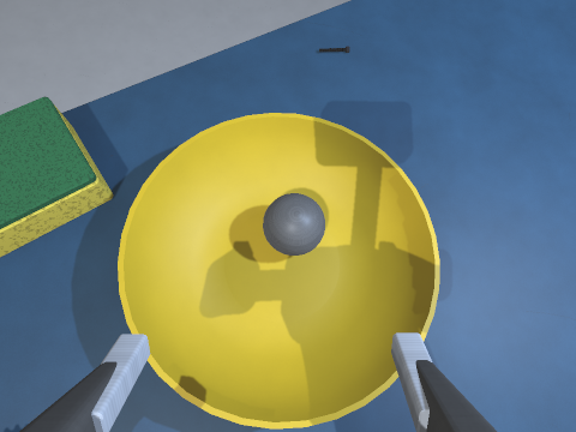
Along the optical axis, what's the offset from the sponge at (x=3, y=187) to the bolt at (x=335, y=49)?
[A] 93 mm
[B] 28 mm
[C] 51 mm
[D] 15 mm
[A] 93 mm
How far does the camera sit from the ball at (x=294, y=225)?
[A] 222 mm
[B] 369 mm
[A] 222 mm
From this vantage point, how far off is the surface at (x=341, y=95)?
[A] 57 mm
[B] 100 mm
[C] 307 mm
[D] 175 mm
[C] 307 mm
